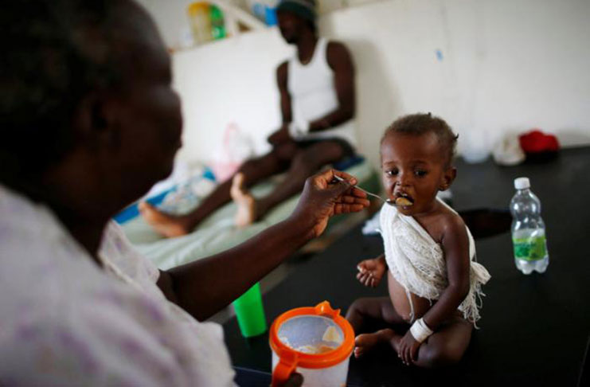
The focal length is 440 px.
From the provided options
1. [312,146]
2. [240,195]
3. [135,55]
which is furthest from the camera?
[312,146]

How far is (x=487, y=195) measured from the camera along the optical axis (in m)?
1.64

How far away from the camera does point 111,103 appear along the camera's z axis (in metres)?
0.50

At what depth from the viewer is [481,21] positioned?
2238 millimetres

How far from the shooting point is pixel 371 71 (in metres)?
2.64

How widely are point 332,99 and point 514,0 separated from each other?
107 centimetres

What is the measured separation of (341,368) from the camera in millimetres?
704

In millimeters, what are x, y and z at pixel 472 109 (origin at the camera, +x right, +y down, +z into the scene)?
(959, -453, 2385)

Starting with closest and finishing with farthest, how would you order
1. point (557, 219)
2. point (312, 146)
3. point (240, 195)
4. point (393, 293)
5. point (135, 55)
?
point (135, 55) → point (393, 293) → point (557, 219) → point (240, 195) → point (312, 146)

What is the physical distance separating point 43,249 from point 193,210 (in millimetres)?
2013

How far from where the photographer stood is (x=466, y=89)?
2.37m

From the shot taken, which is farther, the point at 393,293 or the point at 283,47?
the point at 283,47

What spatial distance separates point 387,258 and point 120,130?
0.68 metres

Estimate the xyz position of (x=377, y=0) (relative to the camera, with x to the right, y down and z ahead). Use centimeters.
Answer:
(47, -110, 252)

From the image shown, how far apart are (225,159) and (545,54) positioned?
2.04 metres

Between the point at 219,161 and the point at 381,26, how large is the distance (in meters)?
1.42

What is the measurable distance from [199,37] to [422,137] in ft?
8.98

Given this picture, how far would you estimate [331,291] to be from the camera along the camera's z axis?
123 centimetres

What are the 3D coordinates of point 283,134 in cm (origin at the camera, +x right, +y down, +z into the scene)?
(-7, -35, 264)

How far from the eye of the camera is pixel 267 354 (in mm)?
1039

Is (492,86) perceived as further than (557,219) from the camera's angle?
Yes

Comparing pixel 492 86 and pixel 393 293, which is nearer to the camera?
pixel 393 293

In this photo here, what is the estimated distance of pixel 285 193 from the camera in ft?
7.48
